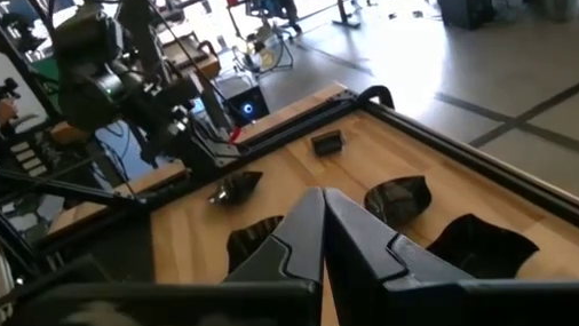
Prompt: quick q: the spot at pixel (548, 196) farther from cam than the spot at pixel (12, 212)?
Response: no

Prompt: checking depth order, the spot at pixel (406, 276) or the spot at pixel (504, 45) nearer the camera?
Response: the spot at pixel (406, 276)

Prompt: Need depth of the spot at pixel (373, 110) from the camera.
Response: approximately 77.6 centimeters

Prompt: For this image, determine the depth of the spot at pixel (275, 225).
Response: approximately 53.4 centimeters

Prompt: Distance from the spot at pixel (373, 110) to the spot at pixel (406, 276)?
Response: approximately 74.3 centimeters

